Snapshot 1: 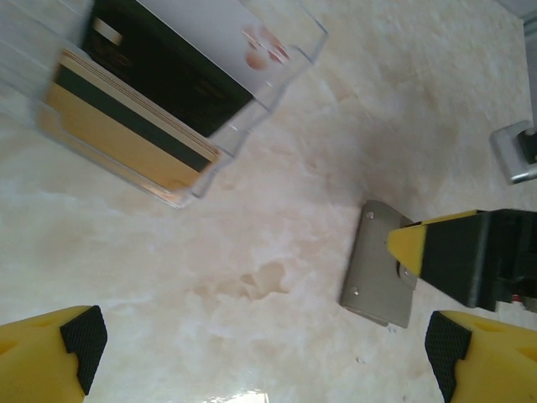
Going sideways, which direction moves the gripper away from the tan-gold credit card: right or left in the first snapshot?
right
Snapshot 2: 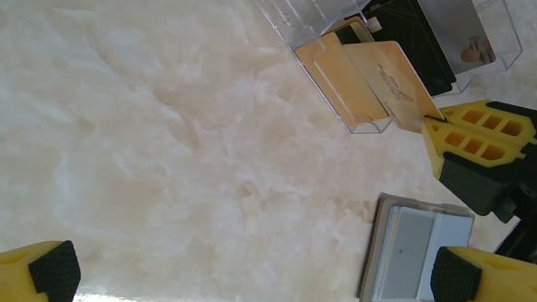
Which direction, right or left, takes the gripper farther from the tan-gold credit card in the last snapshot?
left
